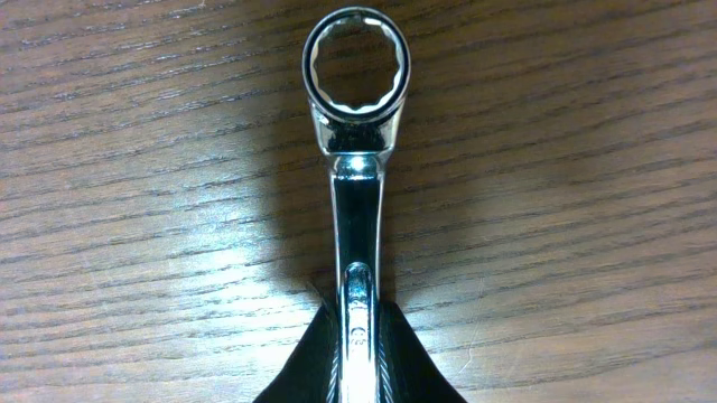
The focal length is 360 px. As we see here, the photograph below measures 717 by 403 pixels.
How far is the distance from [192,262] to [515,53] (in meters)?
0.086

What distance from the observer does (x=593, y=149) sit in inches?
3.00

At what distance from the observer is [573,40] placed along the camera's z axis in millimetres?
68

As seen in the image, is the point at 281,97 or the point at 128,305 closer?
the point at 281,97

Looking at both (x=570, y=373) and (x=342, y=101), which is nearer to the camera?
(x=342, y=101)

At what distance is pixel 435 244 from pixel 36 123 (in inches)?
3.61

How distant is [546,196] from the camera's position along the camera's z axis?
0.081 meters

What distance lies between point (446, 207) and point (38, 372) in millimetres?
126

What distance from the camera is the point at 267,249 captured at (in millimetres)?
88

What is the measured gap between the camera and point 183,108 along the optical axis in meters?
0.075

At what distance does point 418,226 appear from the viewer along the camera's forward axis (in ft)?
0.277

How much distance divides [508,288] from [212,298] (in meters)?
0.076

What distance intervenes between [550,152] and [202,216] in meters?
0.079

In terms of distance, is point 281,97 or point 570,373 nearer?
point 281,97

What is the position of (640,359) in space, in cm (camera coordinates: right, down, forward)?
(7.8, 4.4, 9.9)

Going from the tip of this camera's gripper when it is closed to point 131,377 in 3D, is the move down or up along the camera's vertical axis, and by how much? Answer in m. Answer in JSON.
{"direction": "down", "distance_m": 0.018}

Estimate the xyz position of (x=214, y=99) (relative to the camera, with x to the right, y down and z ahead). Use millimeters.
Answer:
(-29, -21, 74)

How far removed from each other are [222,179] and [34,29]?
0.045 m

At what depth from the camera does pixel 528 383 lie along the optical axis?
103 millimetres

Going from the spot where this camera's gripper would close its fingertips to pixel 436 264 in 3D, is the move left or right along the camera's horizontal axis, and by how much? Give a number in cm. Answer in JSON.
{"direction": "right", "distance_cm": 2.0}

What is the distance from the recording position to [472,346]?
98 mm

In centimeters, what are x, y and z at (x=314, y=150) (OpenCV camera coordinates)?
(-0.9, -1.1, 7.8)

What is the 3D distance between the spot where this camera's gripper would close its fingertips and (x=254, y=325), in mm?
27

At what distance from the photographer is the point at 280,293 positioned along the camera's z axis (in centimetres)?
9.3

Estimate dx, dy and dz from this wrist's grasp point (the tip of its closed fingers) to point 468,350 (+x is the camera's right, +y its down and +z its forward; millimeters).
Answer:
(31, 7, 4)
